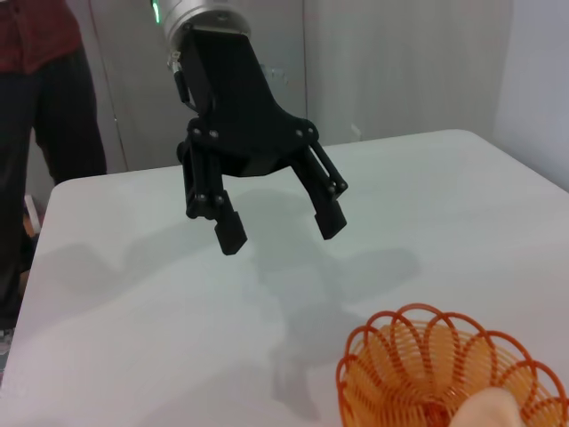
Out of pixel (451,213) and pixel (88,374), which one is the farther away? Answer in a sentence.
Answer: From the camera's viewpoint, the farther of pixel (451,213) and pixel (88,374) is pixel (451,213).
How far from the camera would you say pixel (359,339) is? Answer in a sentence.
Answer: From where the picture was taken, pixel (359,339) is about 38.9 centimetres away.
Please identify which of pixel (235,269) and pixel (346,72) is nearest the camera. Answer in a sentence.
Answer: From the camera's viewpoint, the closer of pixel (235,269) and pixel (346,72) is pixel (235,269).
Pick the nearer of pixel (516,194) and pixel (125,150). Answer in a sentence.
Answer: From the camera's viewpoint, the closer of pixel (516,194) and pixel (125,150) is pixel (516,194).
